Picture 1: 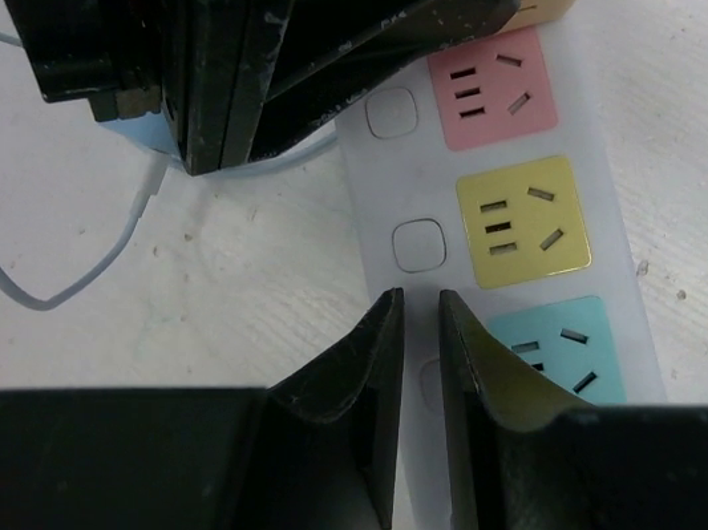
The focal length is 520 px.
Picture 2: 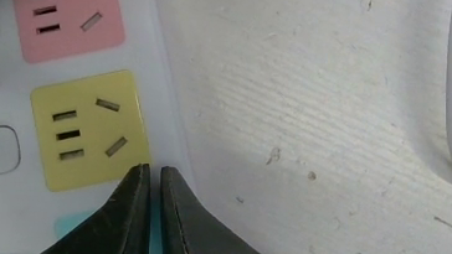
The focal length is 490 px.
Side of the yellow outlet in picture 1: right.
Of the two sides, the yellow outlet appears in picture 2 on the left.
